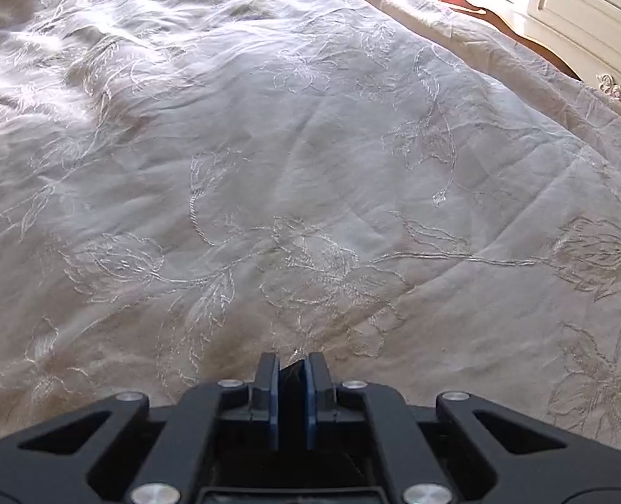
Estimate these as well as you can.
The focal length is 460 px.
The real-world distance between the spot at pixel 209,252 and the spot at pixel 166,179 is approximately 7.4 cm.
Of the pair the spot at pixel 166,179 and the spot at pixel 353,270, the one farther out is the spot at pixel 166,179.
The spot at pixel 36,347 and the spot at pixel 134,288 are 6.7 cm apart.
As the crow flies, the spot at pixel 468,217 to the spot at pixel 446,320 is 7.3 cm.
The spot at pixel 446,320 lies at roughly 22.6 cm from the camera.
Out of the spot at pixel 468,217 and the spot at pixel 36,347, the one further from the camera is the spot at pixel 468,217.
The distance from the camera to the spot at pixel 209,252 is 25.7 cm.
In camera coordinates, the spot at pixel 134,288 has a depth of 24.2 cm.
